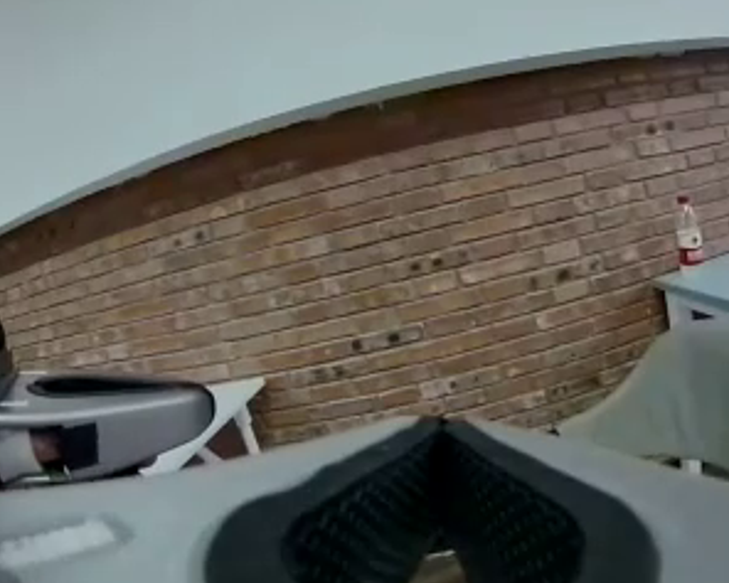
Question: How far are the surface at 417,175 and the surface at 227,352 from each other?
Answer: 76.2 centimeters

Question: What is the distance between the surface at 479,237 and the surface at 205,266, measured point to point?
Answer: 79.4 centimeters

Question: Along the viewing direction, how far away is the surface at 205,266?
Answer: 109.5 centimeters

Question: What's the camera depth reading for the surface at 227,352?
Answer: 113.0 centimeters

